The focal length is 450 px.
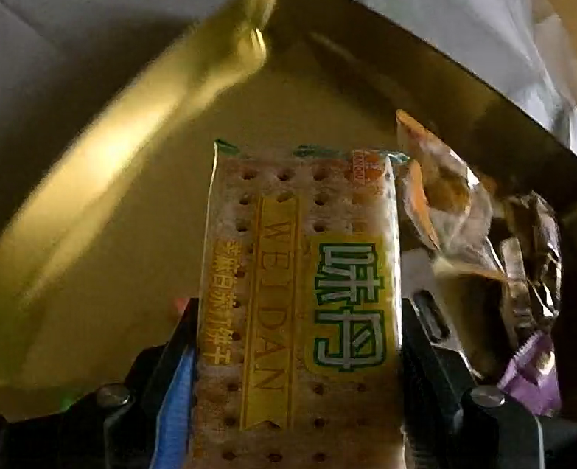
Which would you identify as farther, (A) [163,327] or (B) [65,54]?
(B) [65,54]

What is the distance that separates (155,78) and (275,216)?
0.351 ft

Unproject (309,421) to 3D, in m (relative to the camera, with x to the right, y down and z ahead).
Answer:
(0.004, 0.040, 0.091)

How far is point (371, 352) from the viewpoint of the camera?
9.7 centimetres

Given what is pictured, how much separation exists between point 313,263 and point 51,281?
0.396ft

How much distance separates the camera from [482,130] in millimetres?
276

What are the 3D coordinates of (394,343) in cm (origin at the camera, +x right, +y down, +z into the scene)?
(2.3, 2.5, 9.8)

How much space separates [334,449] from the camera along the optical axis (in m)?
0.088

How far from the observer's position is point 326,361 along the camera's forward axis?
0.317 feet

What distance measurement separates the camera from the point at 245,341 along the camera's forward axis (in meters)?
0.099

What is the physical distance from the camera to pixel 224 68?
24.9 centimetres

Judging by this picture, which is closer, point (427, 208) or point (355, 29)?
point (427, 208)

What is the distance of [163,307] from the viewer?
0.182 meters

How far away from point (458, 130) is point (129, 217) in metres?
0.213

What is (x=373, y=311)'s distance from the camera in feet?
0.331

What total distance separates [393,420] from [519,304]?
15.5 cm

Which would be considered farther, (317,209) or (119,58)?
(119,58)

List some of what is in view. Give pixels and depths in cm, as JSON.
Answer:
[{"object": "cracker packet", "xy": [301, 322], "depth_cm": 10.0}, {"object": "purple wrapper", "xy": [533, 374], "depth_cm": 18.8}, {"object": "gold box", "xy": [102, 189], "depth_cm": 19.2}]
